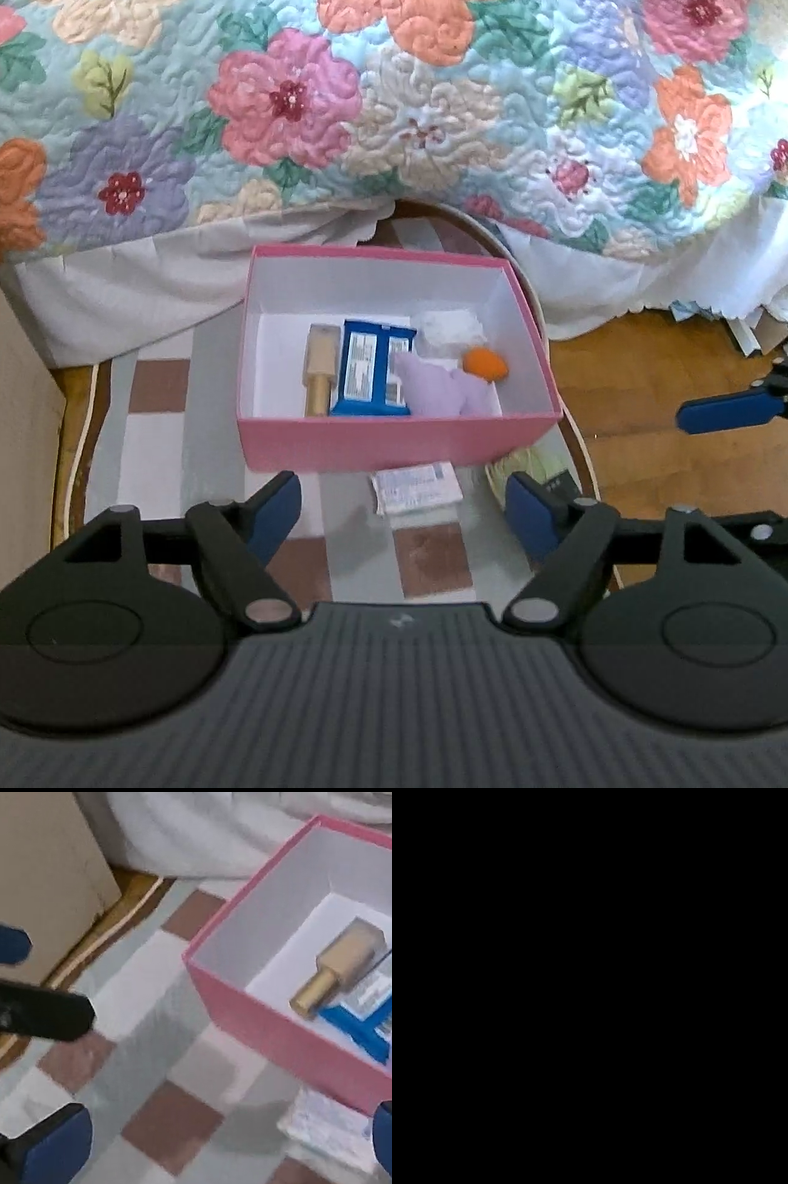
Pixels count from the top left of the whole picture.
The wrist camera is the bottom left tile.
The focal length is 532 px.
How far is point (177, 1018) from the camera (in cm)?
51.4
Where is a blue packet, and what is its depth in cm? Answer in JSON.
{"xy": [386, 990], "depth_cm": 46.0}
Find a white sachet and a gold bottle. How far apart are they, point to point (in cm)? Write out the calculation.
White sachet: at (329, 1129), depth ≈ 40.0 cm
Gold bottle: at (335, 968), depth ≈ 46.6 cm
Gap across the image ≈ 12.8 cm
Depth gap = 46.6 − 40.0 = 6.6 cm
Distance = √(gap across the image² + depth gap²) = √(12.8² + 6.6²) = 14.4 cm
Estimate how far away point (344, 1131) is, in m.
0.396
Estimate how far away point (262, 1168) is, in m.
0.414
